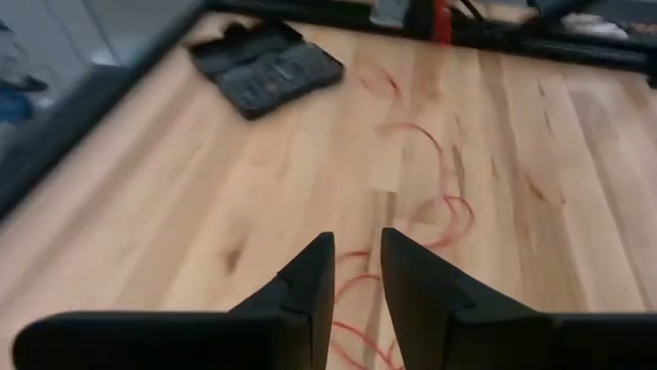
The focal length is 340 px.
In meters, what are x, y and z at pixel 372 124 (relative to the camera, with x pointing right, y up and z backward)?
(0.055, 0.075, -0.419)

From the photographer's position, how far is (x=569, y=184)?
0.369 m

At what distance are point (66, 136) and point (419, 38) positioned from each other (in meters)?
0.512

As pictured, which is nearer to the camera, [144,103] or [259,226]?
[259,226]

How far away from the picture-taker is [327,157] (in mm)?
383

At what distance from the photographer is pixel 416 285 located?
0.244ft

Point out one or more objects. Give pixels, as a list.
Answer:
- loose wire [445,197]

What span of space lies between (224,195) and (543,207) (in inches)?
13.15

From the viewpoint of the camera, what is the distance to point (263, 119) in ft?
1.378

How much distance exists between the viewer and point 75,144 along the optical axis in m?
0.380

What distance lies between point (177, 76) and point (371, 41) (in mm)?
303

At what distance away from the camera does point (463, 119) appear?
0.431m

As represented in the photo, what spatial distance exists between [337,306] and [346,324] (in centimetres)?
1.6

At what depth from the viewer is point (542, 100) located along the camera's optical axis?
461 mm

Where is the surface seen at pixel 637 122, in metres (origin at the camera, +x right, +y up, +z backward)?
(0.411, 0.083, -0.439)

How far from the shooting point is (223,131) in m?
0.405

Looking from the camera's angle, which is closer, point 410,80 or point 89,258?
point 89,258

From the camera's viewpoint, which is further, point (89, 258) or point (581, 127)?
point (581, 127)
